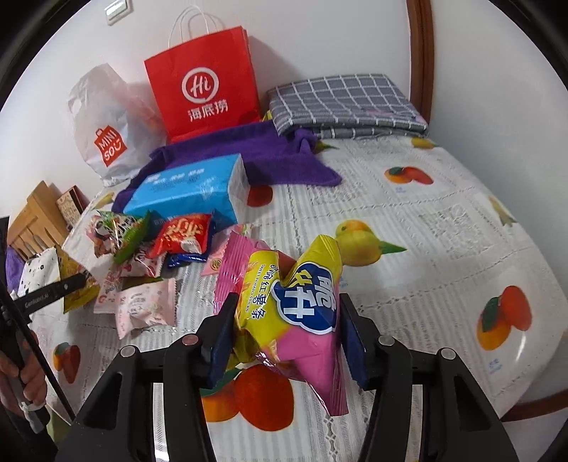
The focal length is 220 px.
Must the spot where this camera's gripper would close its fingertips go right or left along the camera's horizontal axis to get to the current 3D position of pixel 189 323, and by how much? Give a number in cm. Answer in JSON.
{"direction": "left", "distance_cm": 8.8}

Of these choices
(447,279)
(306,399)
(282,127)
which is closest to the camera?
(306,399)

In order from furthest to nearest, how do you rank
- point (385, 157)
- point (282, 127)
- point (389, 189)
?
point (282, 127) > point (385, 157) > point (389, 189)

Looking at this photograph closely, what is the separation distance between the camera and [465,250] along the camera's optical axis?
176mm

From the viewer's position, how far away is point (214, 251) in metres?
0.207

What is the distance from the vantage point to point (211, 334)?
3.09 inches

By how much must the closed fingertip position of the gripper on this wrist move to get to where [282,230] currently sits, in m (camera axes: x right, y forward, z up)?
(-0.008, 0.106, 0.049)

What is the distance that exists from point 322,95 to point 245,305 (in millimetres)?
521

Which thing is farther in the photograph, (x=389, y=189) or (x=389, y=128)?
(x=389, y=128)

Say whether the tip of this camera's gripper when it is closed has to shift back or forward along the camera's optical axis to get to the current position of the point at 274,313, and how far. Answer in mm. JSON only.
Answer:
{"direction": "back", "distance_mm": 40}

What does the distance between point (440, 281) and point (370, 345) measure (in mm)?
140

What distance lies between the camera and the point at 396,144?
1.185ft

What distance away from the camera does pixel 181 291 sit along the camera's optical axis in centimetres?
19.4

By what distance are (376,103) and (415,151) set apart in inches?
6.88

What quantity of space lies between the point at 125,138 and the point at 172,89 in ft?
0.519

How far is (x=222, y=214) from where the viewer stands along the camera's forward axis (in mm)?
229

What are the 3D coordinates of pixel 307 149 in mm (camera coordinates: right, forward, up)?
(28, 298, 134)

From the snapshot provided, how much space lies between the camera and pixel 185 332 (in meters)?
0.163

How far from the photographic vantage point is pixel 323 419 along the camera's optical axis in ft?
0.360

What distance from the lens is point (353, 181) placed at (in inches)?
11.19

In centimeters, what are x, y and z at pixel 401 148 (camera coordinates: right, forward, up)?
(21.4, 34.9, 17.7)

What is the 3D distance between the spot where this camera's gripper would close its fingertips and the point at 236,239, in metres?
0.051

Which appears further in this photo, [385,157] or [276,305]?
[385,157]

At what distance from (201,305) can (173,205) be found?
4.55 inches

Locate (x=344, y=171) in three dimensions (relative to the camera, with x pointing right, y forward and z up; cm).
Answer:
(8.2, 30.3, 10.3)

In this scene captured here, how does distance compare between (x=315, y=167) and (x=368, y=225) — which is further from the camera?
(x=315, y=167)

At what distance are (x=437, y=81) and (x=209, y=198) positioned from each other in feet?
2.140
